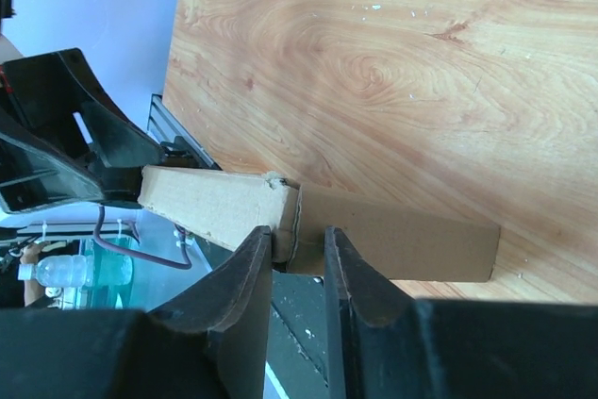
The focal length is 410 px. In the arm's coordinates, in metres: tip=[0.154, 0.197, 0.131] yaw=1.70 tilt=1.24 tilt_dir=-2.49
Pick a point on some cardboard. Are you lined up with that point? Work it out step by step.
Cardboard: at (419, 245)
Where the gripper would land, going straight down: (479, 229)
Gap right in the image ≈ 0.006 m (measured parallel to the ground, though from here the point appears left of the landing spot)
Gap up in the image ≈ -0.007 m
Image right, in the arm's axes = (cos(yaw), sin(yaw)) = (cos(1.70), sin(1.70)) = (-0.129, 0.992)
Image up, in the arm's axes = (-sin(yaw), cos(yaw)) = (-0.992, -0.129)
Move = gap right × image right + gap up × image up = 0.006 × (-0.129, 0.992) + (-0.007) × (-0.992, -0.129) = (0.006, 0.007) m
Goal = tip + move = (0.154, 0.197) + (0.006, 0.007) = (0.160, 0.204) m
Distance to move = √(0.006² + 0.007²) = 0.009 m
Lined up (within 0.02 m)? 0.009 < 0.02, so yes
